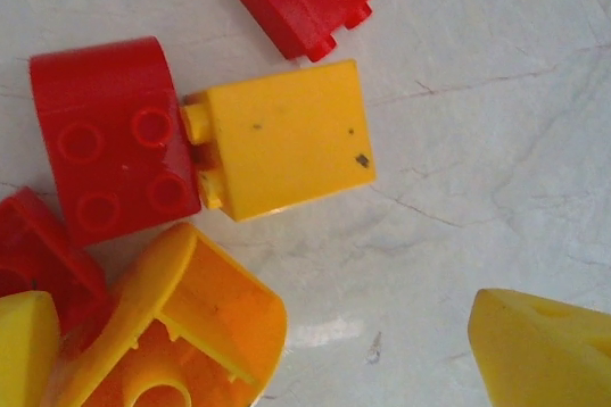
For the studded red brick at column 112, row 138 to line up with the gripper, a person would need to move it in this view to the right.
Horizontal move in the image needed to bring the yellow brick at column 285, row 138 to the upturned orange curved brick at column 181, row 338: left.
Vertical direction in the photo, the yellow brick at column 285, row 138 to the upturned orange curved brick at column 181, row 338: down.
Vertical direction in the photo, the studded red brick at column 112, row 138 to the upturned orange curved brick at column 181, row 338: down.
